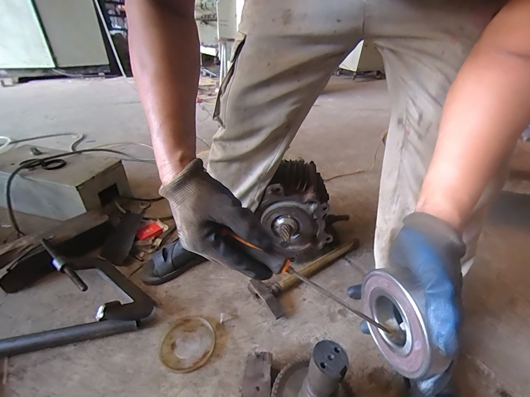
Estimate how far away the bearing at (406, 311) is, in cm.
28.0
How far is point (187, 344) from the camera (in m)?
0.566
